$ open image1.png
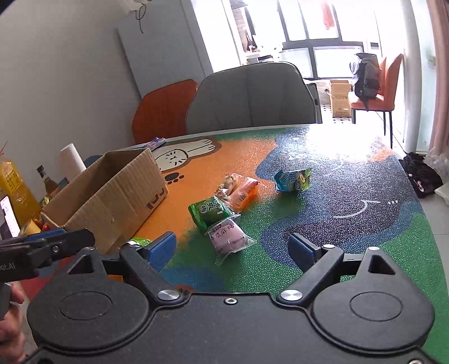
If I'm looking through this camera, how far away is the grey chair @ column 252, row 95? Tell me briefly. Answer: 28.2 inches, roughly.
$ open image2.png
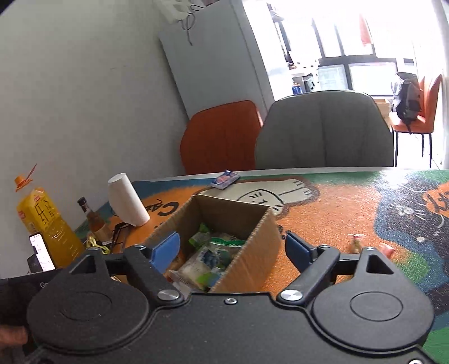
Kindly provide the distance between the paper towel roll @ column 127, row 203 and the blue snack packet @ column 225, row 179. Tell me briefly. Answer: Roughly 11.0 inches.
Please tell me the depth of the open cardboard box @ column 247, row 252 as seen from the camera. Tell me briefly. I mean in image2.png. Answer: It's about 9.2 inches away.
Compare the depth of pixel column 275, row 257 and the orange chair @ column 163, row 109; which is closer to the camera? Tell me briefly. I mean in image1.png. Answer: Pixel column 275, row 257 is closer.
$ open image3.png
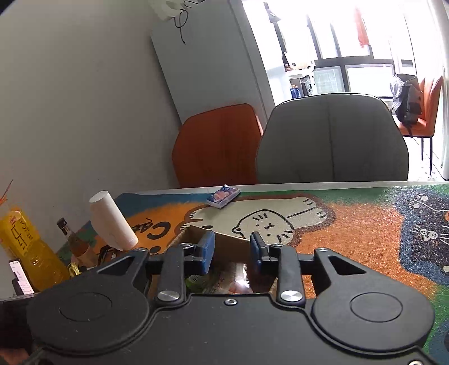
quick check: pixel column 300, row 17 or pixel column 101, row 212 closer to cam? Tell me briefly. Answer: That would be pixel column 101, row 212.
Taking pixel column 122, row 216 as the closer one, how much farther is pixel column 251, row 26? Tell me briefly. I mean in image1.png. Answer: Pixel column 251, row 26 is 85.8 inches farther back.
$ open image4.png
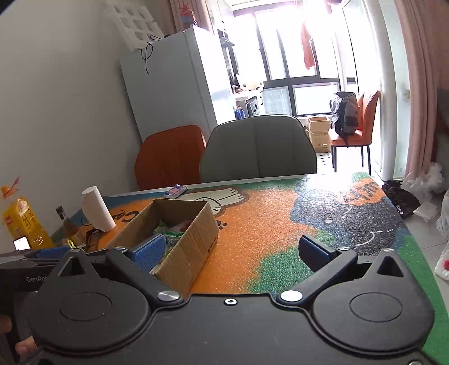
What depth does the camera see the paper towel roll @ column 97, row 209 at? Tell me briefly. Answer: Approximately 21.7 inches.
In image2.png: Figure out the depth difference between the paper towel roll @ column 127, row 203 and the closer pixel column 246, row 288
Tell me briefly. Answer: About 10.4 inches further away.
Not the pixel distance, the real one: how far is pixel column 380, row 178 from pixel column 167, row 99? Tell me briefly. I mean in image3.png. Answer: 41.5 inches or so.
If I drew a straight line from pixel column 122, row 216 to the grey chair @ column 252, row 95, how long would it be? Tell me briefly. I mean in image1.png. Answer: Roughly 24.4 inches in a straight line.
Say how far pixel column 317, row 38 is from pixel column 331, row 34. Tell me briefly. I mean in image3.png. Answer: Roughly 9.4 inches in a straight line.
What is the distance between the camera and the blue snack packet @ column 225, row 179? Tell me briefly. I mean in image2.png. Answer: About 23.4 inches.
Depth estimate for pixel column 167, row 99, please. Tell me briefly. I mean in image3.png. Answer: 41.1 inches, roughly.
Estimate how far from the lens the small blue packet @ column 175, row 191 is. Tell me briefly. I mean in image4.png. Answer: Depth: 28.0 inches.
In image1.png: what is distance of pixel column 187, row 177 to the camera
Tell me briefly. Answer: Roughly 16.9 inches from the viewpoint.
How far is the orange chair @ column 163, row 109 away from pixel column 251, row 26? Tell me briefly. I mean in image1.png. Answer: About 99.8 inches apart.
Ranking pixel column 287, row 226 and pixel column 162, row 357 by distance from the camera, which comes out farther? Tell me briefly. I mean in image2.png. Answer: My answer is pixel column 287, row 226.
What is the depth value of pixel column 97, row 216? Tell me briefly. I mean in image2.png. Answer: Its depth is about 19.2 inches.
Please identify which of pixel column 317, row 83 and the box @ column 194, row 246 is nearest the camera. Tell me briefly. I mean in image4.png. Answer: Pretty sure it's the box @ column 194, row 246.
